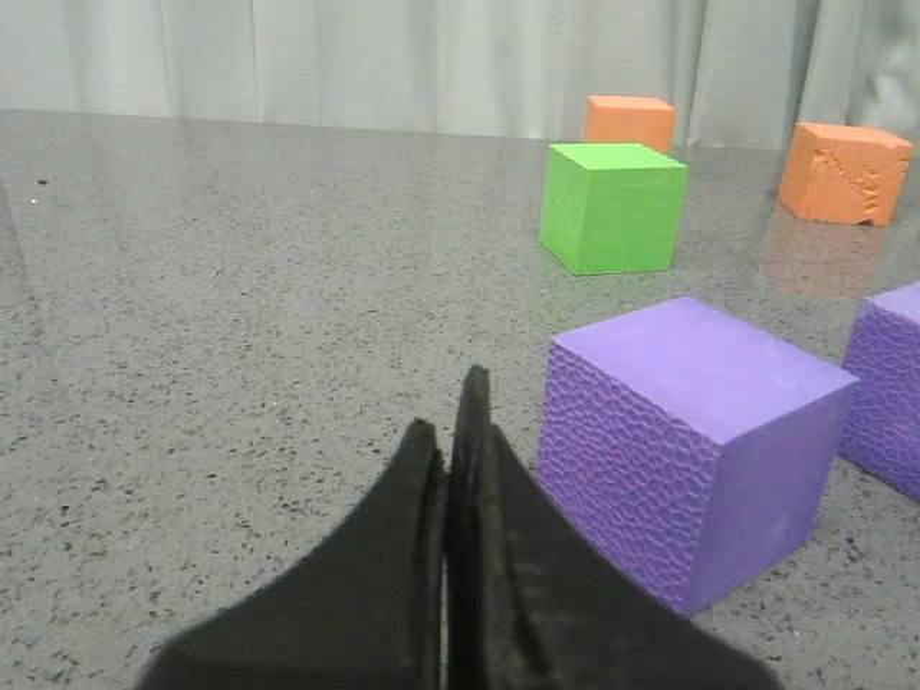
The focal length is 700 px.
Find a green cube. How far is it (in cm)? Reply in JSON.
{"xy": [611, 194], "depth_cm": 38.5}
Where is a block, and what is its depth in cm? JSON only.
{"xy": [692, 431], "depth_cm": 16.7}
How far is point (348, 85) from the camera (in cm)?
71.6
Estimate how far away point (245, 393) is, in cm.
27.6
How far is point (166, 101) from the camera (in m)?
0.73
